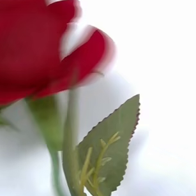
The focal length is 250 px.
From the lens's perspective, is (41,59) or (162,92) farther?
(162,92)

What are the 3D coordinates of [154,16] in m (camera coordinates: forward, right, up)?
(0.205, 0.046, 0.067)

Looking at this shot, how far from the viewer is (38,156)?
0.526ft

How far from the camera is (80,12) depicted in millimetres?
187

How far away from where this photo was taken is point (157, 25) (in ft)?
0.671

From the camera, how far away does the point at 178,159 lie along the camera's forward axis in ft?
0.617

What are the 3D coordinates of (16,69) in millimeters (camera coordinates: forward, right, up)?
(161, -52, 18)

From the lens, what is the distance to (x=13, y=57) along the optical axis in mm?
162

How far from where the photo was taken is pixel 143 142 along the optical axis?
0.599ft

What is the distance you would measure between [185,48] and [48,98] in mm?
120

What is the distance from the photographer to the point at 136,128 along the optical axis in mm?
183

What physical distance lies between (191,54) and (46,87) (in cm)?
12.3

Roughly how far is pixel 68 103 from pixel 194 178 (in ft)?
0.367

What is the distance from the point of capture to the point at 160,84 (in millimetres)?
195

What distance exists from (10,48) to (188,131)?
0.471 ft

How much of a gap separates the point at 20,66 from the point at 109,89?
64mm

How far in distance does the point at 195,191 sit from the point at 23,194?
0.412 ft

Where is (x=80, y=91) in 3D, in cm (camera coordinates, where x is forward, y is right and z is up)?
(17.6, -1.3, 0.4)

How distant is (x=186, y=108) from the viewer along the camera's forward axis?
0.198 meters
